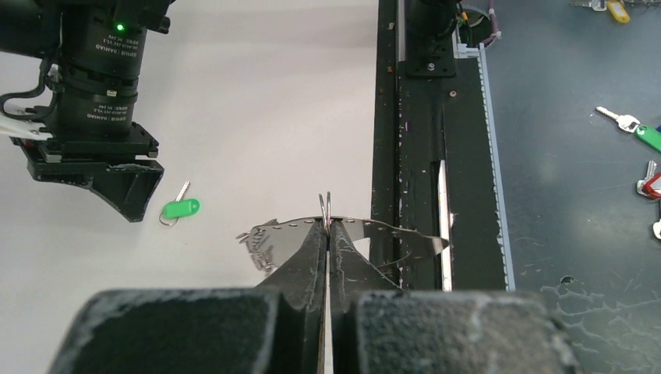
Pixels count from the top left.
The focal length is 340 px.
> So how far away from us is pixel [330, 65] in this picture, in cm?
52.2 cm
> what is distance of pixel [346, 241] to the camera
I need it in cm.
11.8 cm
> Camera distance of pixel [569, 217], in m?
0.398 m
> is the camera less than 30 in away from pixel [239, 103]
yes
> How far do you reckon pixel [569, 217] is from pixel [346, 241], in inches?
15.6 in
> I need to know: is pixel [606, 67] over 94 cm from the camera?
no
